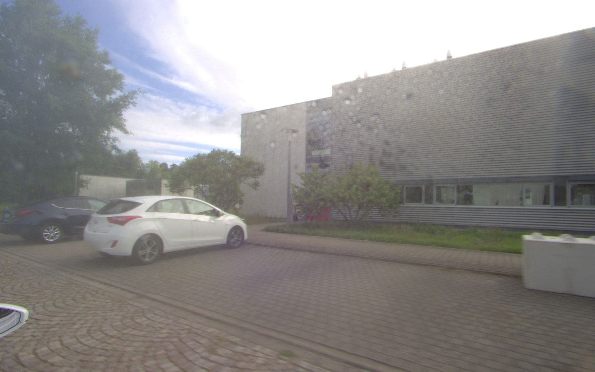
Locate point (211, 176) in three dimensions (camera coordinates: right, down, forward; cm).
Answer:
(-409, -70, 1447)

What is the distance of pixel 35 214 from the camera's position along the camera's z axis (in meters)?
8.96

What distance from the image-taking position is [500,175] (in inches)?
572

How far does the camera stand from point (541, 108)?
13.8m

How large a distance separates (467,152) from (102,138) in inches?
776

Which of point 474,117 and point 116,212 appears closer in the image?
point 116,212

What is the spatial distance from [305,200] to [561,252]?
8907mm

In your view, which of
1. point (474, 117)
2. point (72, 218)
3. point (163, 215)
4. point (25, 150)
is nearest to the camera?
point (163, 215)

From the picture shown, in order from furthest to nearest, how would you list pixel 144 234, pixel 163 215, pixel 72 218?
pixel 72 218, pixel 163 215, pixel 144 234

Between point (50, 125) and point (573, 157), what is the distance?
23642mm

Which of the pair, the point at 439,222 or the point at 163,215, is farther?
the point at 439,222

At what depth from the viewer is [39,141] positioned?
1411 cm

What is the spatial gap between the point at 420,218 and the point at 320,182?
6.37 metres

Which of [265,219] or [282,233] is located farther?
[265,219]

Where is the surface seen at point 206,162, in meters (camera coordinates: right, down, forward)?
(-4.68, -1.43, 15.57)

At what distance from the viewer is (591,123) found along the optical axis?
12.9 metres

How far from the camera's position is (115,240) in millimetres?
6219

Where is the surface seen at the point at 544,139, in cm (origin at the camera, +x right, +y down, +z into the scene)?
(1107, -225, 1367)

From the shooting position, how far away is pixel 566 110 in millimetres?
13285

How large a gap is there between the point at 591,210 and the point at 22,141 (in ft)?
80.7

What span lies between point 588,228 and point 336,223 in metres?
10.6

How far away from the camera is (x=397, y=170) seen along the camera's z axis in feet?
56.4

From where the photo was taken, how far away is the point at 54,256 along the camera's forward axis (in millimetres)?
7217
